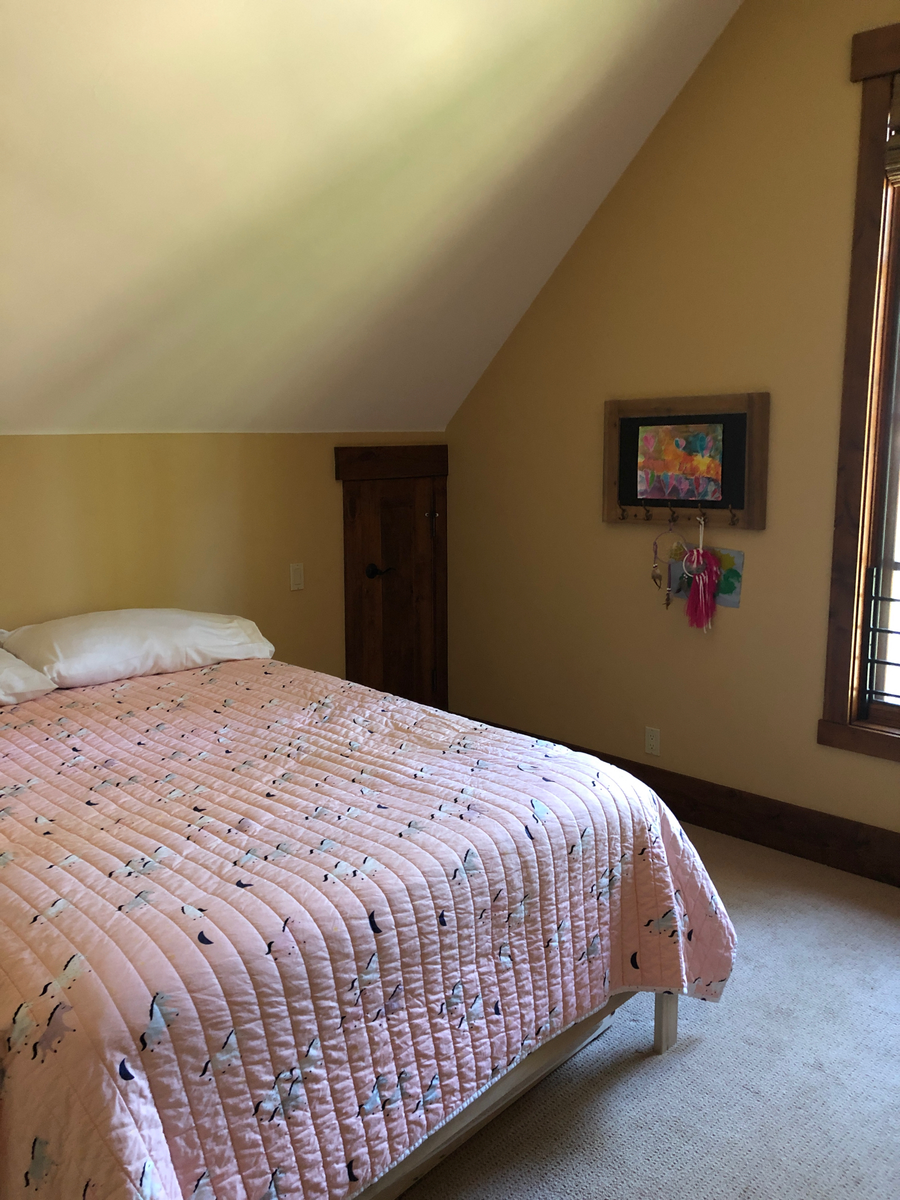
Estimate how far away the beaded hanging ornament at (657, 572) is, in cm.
350.6
